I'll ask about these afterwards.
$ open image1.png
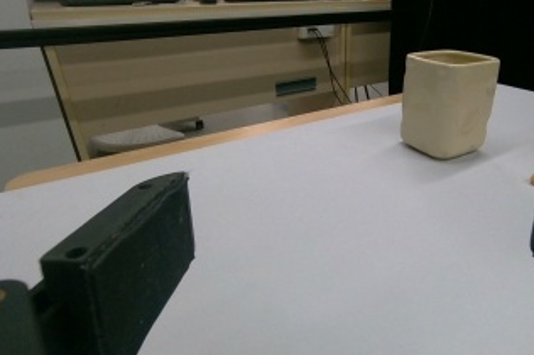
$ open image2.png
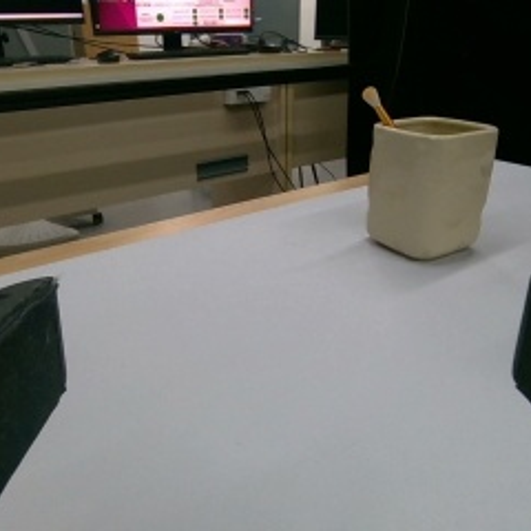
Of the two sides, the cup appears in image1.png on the right.
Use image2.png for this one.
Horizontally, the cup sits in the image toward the right.
